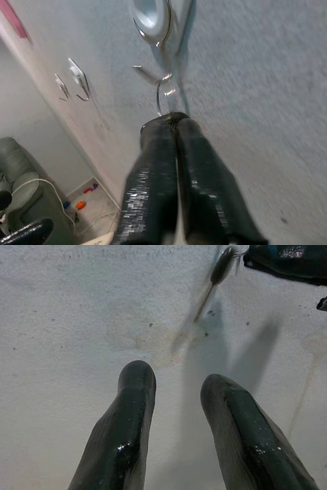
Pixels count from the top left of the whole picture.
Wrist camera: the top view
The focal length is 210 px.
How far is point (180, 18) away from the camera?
0.314 ft

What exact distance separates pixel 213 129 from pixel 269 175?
39 millimetres

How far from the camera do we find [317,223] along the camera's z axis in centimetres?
10.3

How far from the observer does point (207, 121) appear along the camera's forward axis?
0.126 meters

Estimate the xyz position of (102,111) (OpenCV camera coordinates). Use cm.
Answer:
(-9.8, -1.6, 33.5)

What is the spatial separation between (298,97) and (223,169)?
0.040 m

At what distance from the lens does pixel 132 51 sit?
6.08 inches

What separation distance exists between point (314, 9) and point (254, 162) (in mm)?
78

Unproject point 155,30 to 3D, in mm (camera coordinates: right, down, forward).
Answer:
(-4, -47, 106)

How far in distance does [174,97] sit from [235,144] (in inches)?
1.97

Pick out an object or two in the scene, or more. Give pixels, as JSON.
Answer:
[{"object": "key ring", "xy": [167, 94]}]

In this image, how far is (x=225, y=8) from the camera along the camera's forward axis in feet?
0.259

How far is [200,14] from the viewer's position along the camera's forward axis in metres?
0.089

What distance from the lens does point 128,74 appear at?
18.2 cm

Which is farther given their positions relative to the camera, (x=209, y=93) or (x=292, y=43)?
(x=209, y=93)

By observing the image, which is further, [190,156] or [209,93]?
[209,93]

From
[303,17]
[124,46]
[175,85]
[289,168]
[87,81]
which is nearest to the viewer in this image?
[303,17]

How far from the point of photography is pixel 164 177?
61 millimetres
